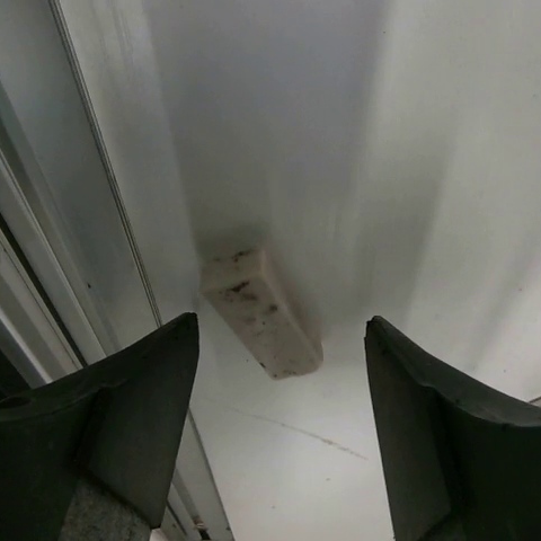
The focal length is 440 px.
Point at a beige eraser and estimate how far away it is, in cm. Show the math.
Location: (262, 312)
Edge pixels: (233, 332), (288, 299)
Size in the image = √((288 - 233)² + (332 - 299)²) = 64 px
Physical size ≈ 2.1 cm
Depth = focal length × physical size / size in the image = 440 × 2.1 / 64 = 14.4 cm
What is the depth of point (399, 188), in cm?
11.7
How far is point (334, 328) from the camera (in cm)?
15.9
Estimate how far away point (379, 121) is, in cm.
10.3
